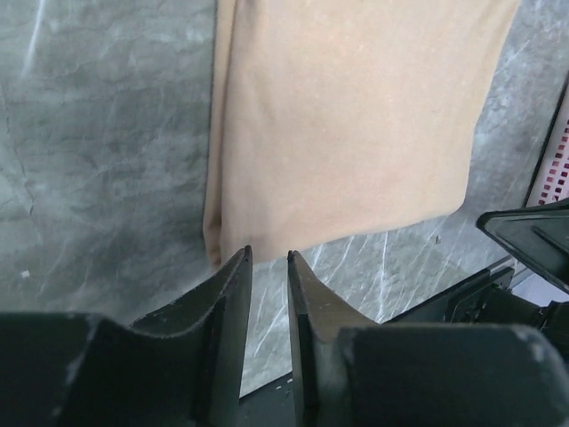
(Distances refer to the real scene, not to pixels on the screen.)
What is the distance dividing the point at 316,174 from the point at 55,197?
0.395 feet

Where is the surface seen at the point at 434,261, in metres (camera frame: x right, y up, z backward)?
(0.154, -0.046, -0.353)

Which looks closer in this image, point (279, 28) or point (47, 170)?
point (47, 170)

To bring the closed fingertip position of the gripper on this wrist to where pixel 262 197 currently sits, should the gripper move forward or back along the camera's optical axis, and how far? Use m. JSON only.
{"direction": "forward", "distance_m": 0.020}

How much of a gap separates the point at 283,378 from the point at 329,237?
0.115m

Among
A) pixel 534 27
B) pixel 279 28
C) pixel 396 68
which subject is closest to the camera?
pixel 279 28

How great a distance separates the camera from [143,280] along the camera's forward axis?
0.156 metres

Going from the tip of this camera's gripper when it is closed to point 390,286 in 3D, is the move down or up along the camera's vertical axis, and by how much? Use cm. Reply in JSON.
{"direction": "down", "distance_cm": 4.6}

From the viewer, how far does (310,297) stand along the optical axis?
0.093 m

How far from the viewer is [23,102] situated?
110 millimetres

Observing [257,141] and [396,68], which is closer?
[257,141]

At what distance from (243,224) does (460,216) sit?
0.915 ft

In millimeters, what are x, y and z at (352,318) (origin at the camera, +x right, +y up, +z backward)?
(16, -24, -80)

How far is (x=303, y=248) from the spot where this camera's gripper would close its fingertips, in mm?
54

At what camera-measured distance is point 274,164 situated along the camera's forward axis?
16.8 cm

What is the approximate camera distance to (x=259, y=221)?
17.4 cm

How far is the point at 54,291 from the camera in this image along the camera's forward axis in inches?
5.26

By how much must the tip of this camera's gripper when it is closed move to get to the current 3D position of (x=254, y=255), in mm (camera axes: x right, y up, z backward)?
(-9, -3, -29)

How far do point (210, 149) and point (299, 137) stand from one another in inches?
1.80

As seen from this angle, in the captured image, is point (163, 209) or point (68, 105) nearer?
point (68, 105)

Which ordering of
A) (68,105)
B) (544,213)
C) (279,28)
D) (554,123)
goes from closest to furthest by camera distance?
1. (68,105)
2. (279,28)
3. (544,213)
4. (554,123)

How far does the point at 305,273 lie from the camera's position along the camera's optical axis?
0.114m

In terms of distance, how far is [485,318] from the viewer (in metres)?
0.453

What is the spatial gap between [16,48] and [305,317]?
0.380 feet

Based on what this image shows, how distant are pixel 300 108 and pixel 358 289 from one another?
0.162 meters

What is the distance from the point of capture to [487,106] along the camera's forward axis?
31.7 cm

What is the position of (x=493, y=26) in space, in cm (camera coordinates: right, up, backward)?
(15.1, 13.6, -24.6)
